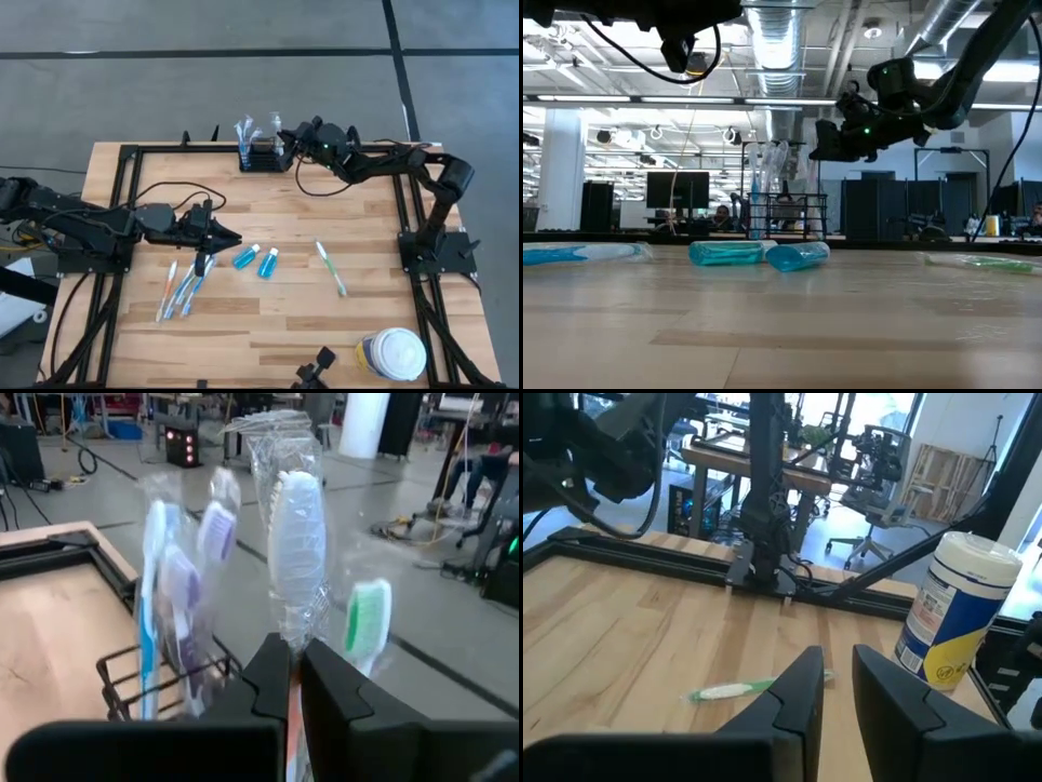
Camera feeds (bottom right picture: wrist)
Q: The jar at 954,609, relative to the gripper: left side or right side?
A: right
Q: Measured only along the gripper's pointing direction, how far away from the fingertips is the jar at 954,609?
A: roughly 32.0 centimeters
